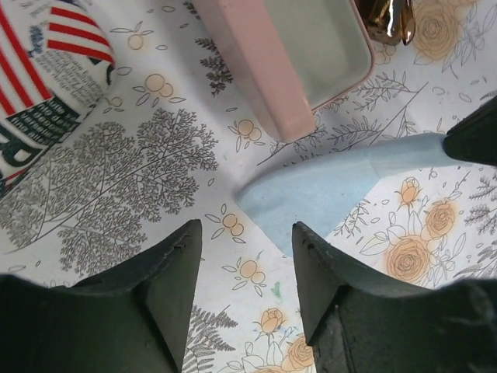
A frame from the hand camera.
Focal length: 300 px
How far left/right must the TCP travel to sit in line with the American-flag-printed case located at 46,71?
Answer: 8.8 centimetres to the left
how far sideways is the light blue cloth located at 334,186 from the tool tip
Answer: 6.1 centimetres to the right
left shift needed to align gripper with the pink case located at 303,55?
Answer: no
